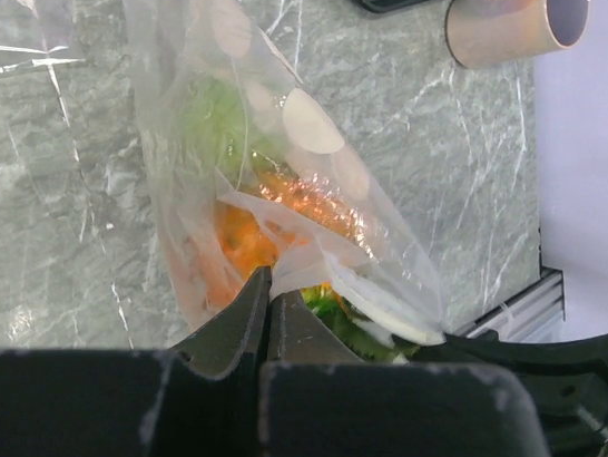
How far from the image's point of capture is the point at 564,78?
630 mm

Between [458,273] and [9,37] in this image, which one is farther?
[458,273]

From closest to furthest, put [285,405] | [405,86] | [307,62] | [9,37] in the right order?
[285,405], [9,37], [307,62], [405,86]

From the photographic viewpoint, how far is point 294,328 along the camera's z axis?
0.300 feet

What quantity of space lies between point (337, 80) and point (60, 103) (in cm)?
24.8

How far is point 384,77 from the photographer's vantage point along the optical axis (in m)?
0.461

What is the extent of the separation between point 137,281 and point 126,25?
194 mm

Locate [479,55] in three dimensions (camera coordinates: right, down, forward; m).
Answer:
(0.200, -0.197, 0.497)

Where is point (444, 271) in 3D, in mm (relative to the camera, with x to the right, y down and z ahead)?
(179, 54, 558)

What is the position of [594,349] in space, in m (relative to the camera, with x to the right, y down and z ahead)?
(0.131, 0.054, 0.198)

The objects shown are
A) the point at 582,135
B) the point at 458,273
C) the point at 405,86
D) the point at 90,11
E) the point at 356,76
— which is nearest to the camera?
the point at 90,11

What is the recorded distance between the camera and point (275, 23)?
38.3cm

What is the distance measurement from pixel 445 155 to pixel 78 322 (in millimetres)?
431

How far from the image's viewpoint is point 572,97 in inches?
24.72

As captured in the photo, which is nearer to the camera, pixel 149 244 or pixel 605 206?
pixel 149 244

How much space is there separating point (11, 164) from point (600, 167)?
2.331 ft

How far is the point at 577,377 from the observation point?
0.620ft

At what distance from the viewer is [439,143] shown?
52.2cm

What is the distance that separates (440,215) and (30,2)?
45.4 cm

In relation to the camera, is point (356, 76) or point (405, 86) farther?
point (405, 86)

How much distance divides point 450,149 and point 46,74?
43.0 centimetres

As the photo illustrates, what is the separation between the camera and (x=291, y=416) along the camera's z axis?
1.21 inches

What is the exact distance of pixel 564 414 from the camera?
0.178 metres
